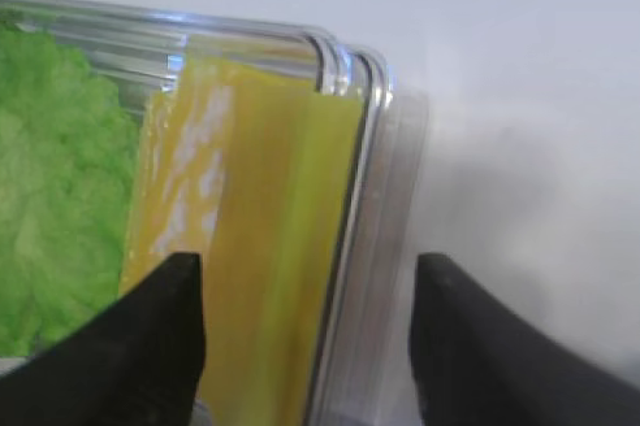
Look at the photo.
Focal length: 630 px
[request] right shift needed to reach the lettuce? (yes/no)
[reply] No.
